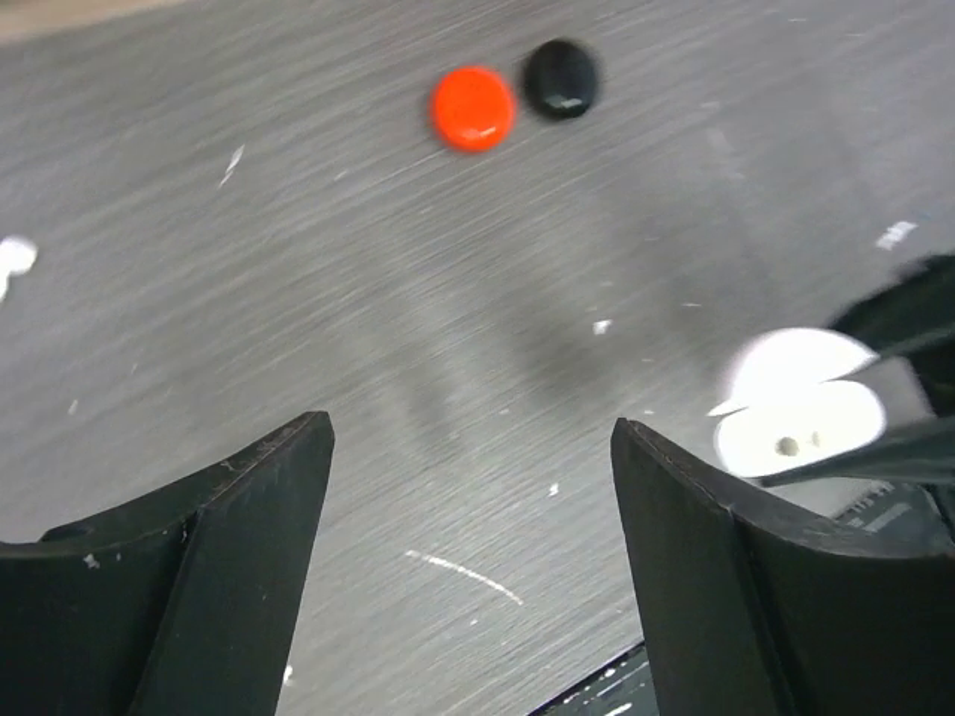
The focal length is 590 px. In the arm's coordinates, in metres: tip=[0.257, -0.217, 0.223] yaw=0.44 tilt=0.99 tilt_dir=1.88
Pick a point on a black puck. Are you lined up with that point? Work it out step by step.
Black puck: at (561, 81)
Going straight down, the gripper lands at: (406, 419)
Gap right in the image ≈ 0.088 m
Gap up in the image ≈ 0.205 m
Image right, in the arm's axes = (cos(yaw), sin(yaw)) = (cos(0.44), sin(0.44)) = (0.905, 0.426)
Image up, in the arm's axes = (-sin(yaw), cos(yaw)) = (-0.426, 0.905)
Move = gap right * image right + gap up * image up = 0.088 * (0.905, 0.426) + 0.205 * (-0.426, 0.905) = (-0.008, 0.223) m
Target = tip + move = (0.257, -0.217) + (-0.008, 0.223) = (0.249, 0.006) m
Length of the move = sqrt((-0.008)^2 + 0.223^2) = 0.223 m
Lined up (within 0.02 m)? 0.223 >= 0.02, so no
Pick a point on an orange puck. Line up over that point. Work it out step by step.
Orange puck: at (472, 103)
Going straight down, the gripper lands at: (406, 419)
Gap right in the image ≈ 0.032 m
Gap up in the image ≈ 0.184 m
Image right, in the arm's axes = (cos(yaw), sin(yaw)) = (cos(0.44), sin(0.44)) = (0.905, 0.426)
Image up, in the arm's axes = (-sin(yaw), cos(yaw)) = (-0.426, 0.905)
Move = gap right * image right + gap up * image up = 0.032 * (0.905, 0.426) + 0.184 * (-0.426, 0.905) = (-0.049, 0.180) m
Target = tip + move = (0.257, -0.217) + (-0.049, 0.180) = (0.208, -0.037) m
Length of the move = sqrt((-0.049)^2 + 0.180^2) = 0.187 m
Lined up to begin with (within 0.02 m)? 0.187 >= 0.02, so no
